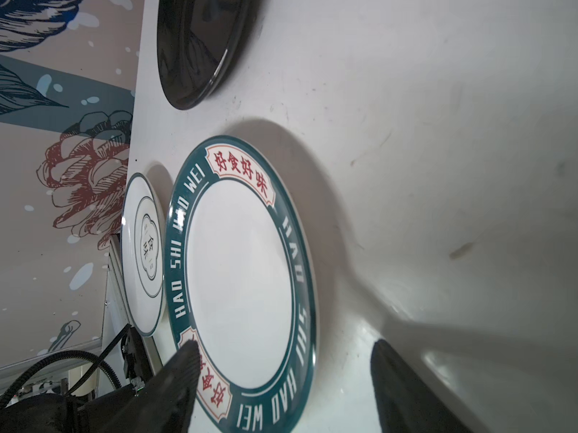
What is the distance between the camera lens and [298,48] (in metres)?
0.126

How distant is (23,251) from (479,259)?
24.96 inches

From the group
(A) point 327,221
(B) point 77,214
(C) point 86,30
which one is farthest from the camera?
(B) point 77,214

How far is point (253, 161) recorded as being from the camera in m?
0.130

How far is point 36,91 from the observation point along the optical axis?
0.342 metres

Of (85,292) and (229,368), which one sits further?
(85,292)

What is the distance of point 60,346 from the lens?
21.73 inches

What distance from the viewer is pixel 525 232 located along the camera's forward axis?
0.070 m

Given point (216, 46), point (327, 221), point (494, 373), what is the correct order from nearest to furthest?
point (494, 373), point (327, 221), point (216, 46)

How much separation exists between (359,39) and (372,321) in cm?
11.2

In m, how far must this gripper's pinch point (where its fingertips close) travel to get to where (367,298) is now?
0.041

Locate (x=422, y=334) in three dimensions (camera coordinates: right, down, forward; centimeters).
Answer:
(4.9, 4.0, 9.1)

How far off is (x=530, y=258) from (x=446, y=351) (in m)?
0.039

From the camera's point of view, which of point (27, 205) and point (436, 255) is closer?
point (436, 255)

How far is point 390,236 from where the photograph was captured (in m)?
0.097

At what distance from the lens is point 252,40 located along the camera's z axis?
153 mm

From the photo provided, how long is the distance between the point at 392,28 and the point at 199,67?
0.141 meters

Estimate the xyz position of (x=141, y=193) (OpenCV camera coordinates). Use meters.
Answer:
(-0.185, -0.027, 0.302)

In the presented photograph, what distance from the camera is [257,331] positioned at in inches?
6.13

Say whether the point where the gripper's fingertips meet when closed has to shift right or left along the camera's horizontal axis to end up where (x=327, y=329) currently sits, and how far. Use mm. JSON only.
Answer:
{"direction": "right", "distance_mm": 21}

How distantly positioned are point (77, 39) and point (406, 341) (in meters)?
0.515

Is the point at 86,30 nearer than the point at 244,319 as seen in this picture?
No

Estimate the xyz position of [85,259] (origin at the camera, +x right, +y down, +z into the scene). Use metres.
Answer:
(-0.419, 0.083, 0.495)

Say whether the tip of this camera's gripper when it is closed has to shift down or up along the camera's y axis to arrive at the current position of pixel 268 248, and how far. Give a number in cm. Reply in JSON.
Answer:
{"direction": "up", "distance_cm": 3.1}

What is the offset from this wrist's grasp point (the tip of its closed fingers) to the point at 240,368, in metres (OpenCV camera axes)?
(-0.030, 0.046, 0.069)

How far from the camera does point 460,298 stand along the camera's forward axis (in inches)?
3.23

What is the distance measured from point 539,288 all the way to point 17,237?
633 mm
